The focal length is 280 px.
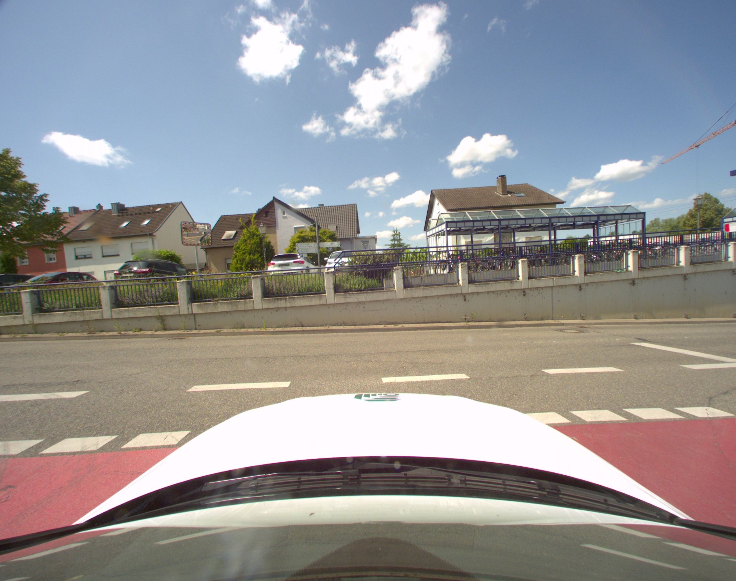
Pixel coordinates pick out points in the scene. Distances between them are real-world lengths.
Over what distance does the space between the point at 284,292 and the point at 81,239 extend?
3793cm

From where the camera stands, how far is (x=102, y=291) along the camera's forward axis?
10.5 m

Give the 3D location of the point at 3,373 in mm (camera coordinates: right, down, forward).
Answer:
(-7004, 1592, 5223)

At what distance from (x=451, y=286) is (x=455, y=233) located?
5899 millimetres

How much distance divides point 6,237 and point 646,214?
33245 mm

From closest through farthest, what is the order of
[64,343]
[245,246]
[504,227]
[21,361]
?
[21,361] < [64,343] < [504,227] < [245,246]

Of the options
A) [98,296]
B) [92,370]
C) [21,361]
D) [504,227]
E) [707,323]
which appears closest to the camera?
[92,370]

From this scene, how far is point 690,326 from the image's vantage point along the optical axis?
10652 mm

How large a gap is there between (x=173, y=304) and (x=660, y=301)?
65.3ft

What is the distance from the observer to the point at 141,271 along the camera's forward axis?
12511 millimetres

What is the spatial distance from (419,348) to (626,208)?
16516 mm

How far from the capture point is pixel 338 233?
97.9ft

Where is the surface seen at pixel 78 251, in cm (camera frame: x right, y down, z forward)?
(-3474, -439, 3249)

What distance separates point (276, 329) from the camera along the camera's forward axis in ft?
31.4

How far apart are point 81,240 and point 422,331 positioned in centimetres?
4185

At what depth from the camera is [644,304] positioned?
11894 millimetres

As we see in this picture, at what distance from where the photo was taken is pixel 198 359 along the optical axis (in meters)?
6.22

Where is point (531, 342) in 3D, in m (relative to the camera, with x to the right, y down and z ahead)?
(4.43, 1.47, 7.70)

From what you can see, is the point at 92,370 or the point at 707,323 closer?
the point at 92,370

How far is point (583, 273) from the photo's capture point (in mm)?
11311

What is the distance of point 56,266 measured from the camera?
1293 inches

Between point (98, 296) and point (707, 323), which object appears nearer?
point (98, 296)
